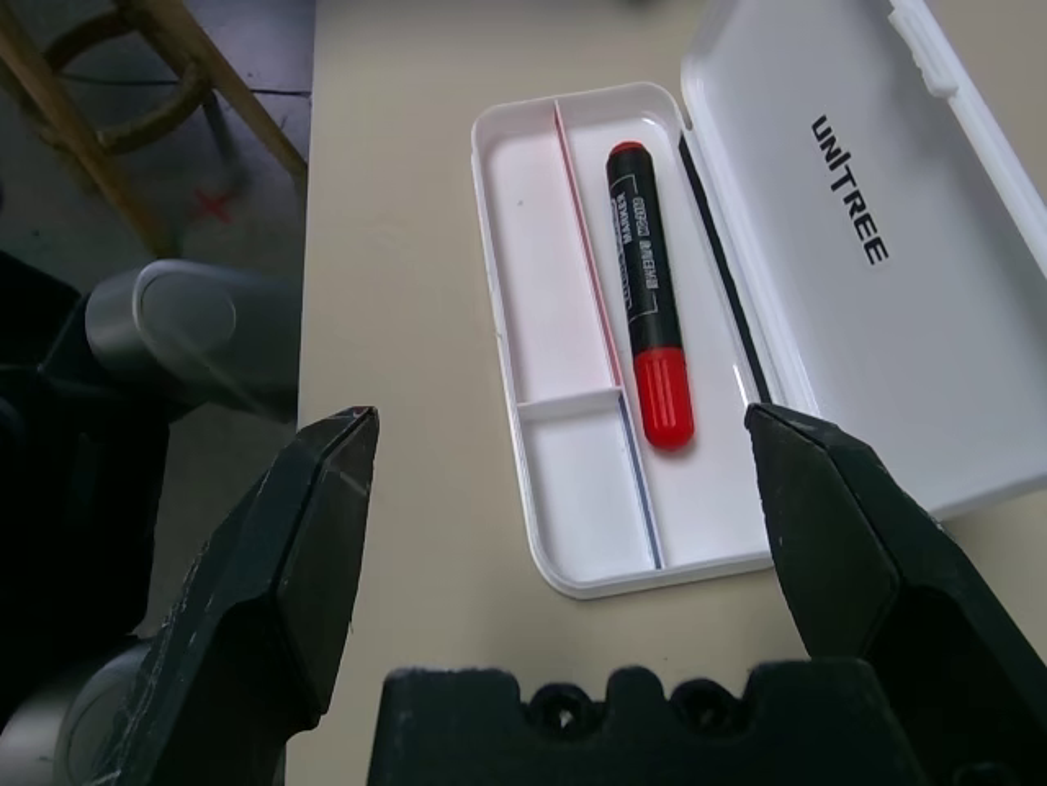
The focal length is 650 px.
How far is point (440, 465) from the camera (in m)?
0.23
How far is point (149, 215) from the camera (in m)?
1.20
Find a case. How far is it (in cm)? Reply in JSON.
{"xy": [856, 216], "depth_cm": 18.6}
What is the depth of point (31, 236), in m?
1.31
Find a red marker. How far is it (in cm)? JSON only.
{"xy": [656, 339], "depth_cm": 22.1}
